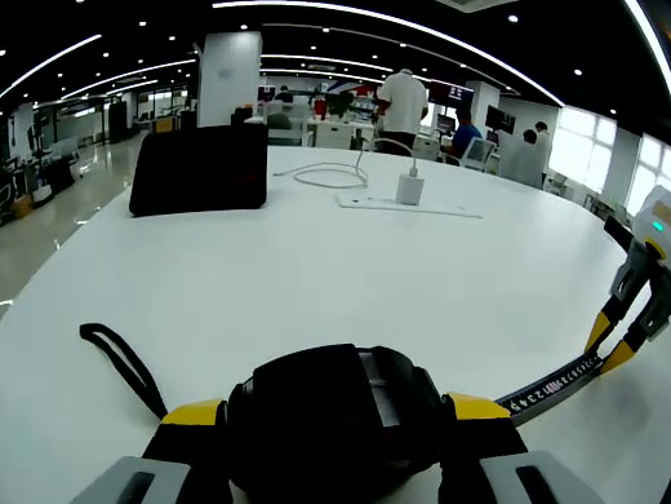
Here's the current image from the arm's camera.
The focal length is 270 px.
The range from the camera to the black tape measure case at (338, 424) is 6.0 cm.
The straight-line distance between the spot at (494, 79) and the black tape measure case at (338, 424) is 736.3 cm.
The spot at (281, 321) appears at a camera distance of 20.6 cm.
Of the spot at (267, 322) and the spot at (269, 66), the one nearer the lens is the spot at (267, 322).
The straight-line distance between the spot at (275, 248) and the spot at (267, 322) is 11.3 cm.
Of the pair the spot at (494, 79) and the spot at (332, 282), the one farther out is the spot at (494, 79).
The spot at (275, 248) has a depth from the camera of 30.0 cm.
